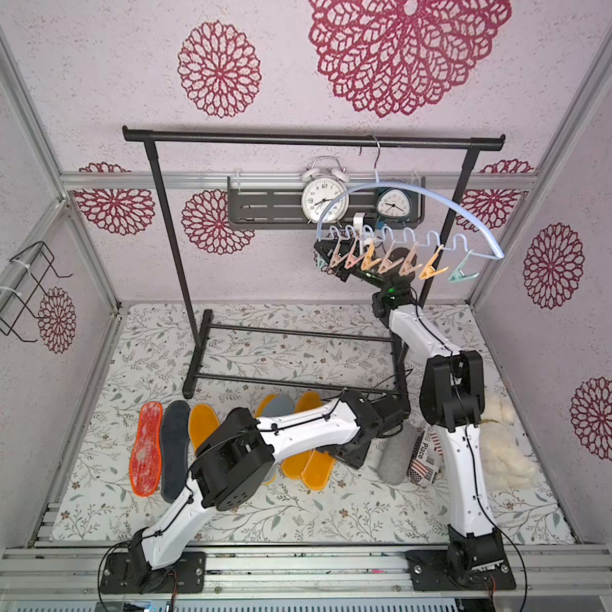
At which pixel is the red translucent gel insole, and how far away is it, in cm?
(146, 456), 90.2 cm
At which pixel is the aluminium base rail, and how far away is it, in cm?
(62, 564), 77.1 cm
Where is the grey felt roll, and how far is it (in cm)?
(394, 452), 88.3 cm
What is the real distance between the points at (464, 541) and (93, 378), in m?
1.00
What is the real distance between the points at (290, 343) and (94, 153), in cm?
69.8
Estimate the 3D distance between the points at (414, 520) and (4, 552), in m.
0.86
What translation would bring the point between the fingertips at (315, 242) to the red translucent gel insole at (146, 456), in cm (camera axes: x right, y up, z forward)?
-39.8, -50.2, 2.9
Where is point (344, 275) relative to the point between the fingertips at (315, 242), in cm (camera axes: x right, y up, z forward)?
6.2, -8.0, -2.6
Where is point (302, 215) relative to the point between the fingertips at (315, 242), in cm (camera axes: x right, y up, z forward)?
-2.5, 8.3, 6.8
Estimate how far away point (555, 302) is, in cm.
93.4
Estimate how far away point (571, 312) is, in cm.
87.5
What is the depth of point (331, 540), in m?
0.80
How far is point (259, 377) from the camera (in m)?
1.06
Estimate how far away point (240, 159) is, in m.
0.92
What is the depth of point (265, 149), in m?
0.90
